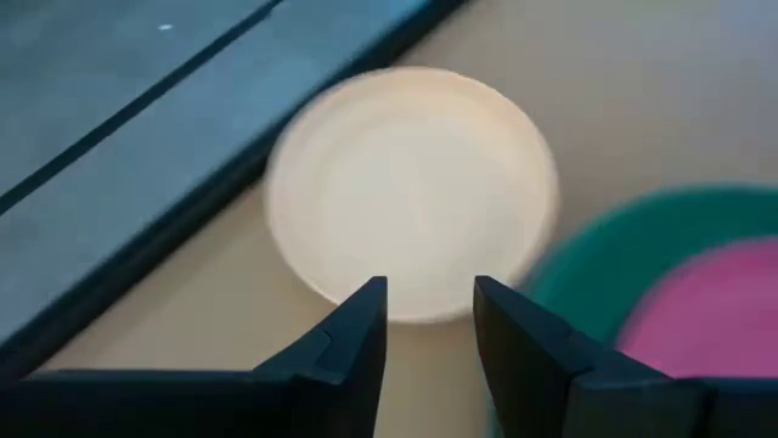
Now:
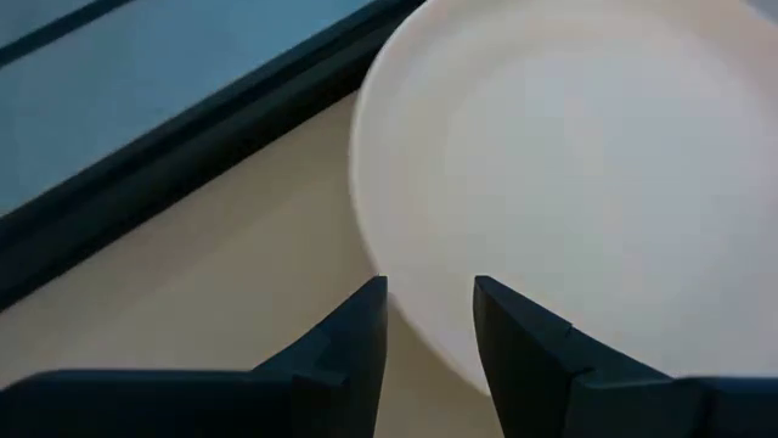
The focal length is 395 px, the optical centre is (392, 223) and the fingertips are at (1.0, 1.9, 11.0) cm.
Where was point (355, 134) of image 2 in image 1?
[271, 196]
